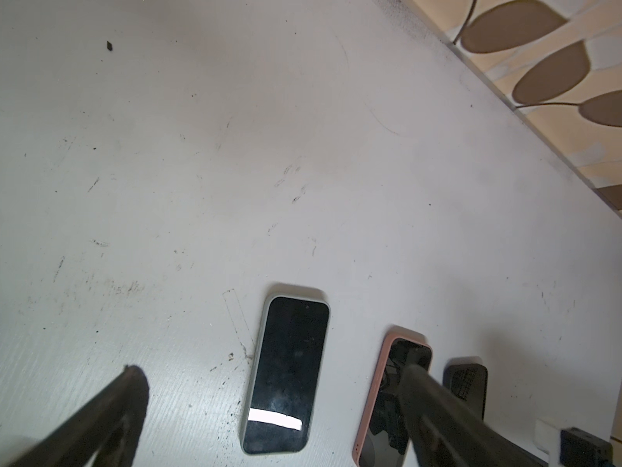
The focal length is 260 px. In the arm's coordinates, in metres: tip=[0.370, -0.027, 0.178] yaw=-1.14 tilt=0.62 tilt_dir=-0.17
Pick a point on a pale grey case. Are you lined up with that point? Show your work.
Pale grey case: at (286, 371)
Going straight down, the gripper lands at: (207, 297)
Offset right in the picture ≈ 0.078 m
Offset up in the picture ≈ -0.075 m
Picture right, in the arm's axes = (cos(yaw), sin(yaw)) = (cos(-1.14), sin(-1.14)) = (0.418, -0.909)
Picture up, in the arm's axes = (-sin(yaw), cos(yaw)) = (0.909, 0.418)
Move = offset right × picture right + offset up × picture up = 0.078 × (0.418, -0.909) + (-0.075) × (0.909, 0.418) = (-0.036, -0.102) m
Goal = tip + move = (0.370, -0.027) + (-0.036, -0.102) = (0.334, -0.129) m
Distance to move = √((-0.036)² + (-0.102)²) = 0.108 m
Lined up (within 0.02 m)? 0.108 ≥ 0.02, so no
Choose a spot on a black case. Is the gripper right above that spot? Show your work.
Black case: at (467, 384)
Going straight down, the gripper lands at: (207, 297)
Offset right in the picture ≈ 0.354 m
Offset up in the picture ≈ -0.138 m
Picture right, in the arm's axes = (cos(yaw), sin(yaw)) = (cos(-1.14), sin(-1.14)) = (0.418, -0.909)
Picture up, in the arm's axes = (-sin(yaw), cos(yaw)) = (0.909, 0.418)
Move = offset right × picture right + offset up × picture up = 0.354 × (0.418, -0.909) + (-0.138) × (0.909, 0.418) = (0.023, -0.379) m
Goal = tip + move = (0.370, -0.027) + (0.023, -0.379) = (0.393, -0.406) m
Distance to move = √(0.023² + (-0.379)²) = 0.380 m
Lined up (within 0.02 m)? 0.380 ≥ 0.02, so no
